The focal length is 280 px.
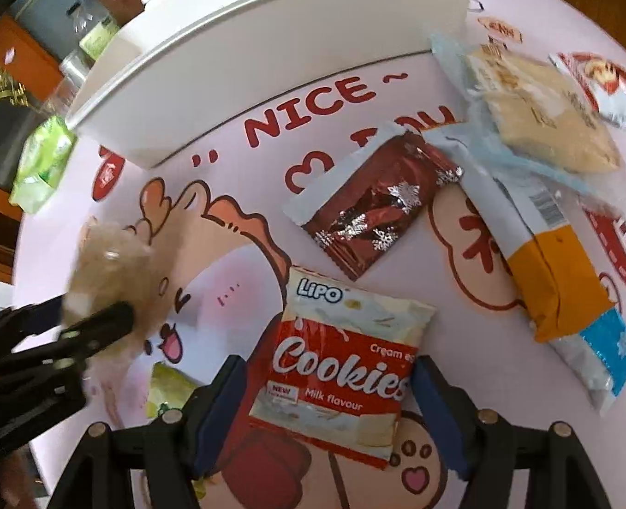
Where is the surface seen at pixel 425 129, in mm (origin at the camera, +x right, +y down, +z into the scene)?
(67, -78, 151)

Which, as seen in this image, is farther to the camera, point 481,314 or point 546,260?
point 481,314

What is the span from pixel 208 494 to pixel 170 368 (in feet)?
0.267

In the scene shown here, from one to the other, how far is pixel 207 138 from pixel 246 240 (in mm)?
99

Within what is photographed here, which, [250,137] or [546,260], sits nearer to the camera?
[546,260]

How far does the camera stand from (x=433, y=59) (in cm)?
17.1

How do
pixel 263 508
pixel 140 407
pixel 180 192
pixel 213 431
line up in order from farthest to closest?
1. pixel 180 192
2. pixel 140 407
3. pixel 263 508
4. pixel 213 431

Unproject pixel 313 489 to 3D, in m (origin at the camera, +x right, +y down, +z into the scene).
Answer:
(-0.001, 0.116, 0.104)

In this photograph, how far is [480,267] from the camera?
0.394ft

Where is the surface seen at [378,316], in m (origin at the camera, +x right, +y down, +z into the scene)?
(0.026, 0.025, 0.110)

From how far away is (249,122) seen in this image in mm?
184

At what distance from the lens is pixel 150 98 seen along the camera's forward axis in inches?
5.42

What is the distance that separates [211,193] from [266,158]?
0.134 feet

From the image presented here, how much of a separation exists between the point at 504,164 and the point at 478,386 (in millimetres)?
104

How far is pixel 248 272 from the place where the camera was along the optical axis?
5.80 inches

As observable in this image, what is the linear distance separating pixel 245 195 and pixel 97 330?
4.43 inches

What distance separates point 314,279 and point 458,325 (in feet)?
0.229

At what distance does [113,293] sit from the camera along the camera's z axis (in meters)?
0.126

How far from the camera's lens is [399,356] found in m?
0.104

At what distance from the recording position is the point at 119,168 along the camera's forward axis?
0.711 feet

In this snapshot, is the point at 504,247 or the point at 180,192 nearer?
the point at 504,247

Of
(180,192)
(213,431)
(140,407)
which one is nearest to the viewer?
(213,431)

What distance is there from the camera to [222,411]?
7.9 cm
